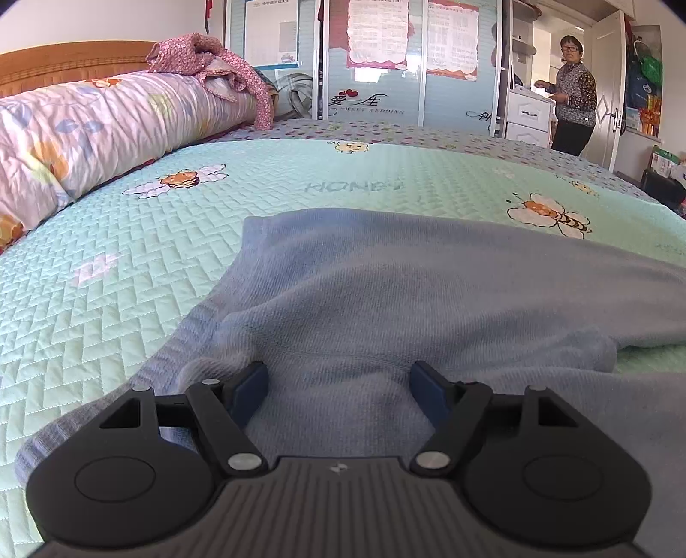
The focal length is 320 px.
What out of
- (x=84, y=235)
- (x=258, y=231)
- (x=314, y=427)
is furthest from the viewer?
(x=84, y=235)

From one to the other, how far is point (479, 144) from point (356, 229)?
0.925m

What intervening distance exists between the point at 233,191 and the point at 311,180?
0.107 m

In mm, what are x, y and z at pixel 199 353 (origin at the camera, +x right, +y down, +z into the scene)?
(-66, 29, 140)

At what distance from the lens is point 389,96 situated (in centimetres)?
184.9

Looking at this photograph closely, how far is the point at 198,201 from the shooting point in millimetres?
356

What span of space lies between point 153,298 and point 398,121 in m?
2.177

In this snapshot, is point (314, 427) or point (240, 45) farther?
point (240, 45)

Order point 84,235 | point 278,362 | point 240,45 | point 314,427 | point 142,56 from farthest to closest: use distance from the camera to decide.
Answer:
point 240,45 → point 142,56 → point 84,235 → point 278,362 → point 314,427

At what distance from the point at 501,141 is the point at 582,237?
39.82 inches

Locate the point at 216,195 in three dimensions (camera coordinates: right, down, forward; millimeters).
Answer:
(-152, -120, 370)

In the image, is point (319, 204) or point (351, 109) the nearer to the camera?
point (319, 204)

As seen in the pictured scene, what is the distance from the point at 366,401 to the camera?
125 mm

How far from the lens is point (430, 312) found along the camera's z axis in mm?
168

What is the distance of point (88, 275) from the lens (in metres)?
0.218

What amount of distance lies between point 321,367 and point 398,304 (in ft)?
0.190

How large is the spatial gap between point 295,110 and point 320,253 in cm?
216.8

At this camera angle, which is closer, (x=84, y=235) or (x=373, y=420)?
(x=373, y=420)

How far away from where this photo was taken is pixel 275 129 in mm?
1002

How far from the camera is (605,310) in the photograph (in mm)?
170

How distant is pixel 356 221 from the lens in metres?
0.238

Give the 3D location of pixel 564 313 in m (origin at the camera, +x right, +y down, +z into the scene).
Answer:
(0.145, 0.014, 0.167)

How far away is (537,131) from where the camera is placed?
1754 mm
